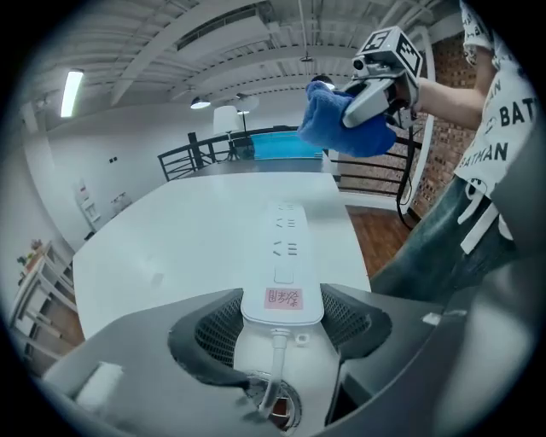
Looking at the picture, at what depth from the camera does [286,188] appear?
32.7cm

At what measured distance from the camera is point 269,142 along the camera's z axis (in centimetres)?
66.5

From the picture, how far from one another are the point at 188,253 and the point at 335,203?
0.278m

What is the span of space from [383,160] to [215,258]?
215.1 cm

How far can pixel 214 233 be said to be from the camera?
0.662 ft

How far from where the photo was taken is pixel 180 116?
2.939 m

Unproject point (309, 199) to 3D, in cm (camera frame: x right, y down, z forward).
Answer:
(7.1, -4.4, 26.9)

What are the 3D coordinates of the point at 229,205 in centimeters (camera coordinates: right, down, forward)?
(-10.5, -3.3, 27.6)

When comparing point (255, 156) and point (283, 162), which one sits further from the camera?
point (255, 156)

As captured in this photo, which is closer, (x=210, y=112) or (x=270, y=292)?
(x=270, y=292)

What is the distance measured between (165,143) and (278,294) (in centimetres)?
490.6

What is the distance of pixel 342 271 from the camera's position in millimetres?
131

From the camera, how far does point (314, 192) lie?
0.294 metres

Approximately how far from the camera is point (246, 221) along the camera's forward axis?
0.729 ft

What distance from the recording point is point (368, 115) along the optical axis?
0.121 meters

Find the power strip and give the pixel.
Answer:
(284,247)

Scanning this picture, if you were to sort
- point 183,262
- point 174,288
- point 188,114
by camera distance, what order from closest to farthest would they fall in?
point 174,288, point 183,262, point 188,114
